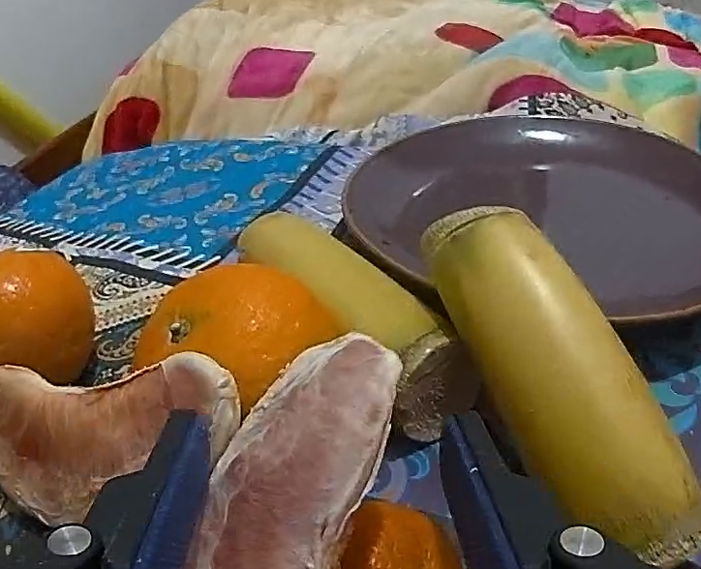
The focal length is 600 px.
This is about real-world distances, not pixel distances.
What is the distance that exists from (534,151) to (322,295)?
0.187 meters

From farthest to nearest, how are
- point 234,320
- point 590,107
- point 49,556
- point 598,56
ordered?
point 598,56, point 590,107, point 234,320, point 49,556

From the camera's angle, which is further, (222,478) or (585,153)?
(585,153)

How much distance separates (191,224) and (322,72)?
35.2 cm

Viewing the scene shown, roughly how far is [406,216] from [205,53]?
0.557 m

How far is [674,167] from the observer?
0.916ft

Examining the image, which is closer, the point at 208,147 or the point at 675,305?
the point at 675,305

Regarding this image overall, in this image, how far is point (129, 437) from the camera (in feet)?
0.440

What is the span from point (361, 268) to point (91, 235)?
0.187 meters

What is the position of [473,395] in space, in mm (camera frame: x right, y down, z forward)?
(37, 33, 175)

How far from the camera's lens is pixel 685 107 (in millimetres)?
475

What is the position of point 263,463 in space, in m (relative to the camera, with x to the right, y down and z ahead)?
(-0.016, 0.034, 0.108)

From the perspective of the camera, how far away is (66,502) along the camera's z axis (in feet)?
0.465

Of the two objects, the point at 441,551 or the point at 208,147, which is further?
the point at 208,147

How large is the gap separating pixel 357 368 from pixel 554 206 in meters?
0.202

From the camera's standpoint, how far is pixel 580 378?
0.439ft

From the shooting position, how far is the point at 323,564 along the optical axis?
9.2cm

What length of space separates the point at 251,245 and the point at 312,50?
1.563 ft

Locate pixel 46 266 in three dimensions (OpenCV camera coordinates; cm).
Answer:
(-10.8, -0.6, 19.6)

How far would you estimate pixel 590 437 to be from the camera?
12.6 centimetres

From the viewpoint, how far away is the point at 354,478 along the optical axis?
0.096m

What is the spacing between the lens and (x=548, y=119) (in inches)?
13.20

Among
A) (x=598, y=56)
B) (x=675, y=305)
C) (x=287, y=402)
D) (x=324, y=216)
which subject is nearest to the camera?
(x=287, y=402)
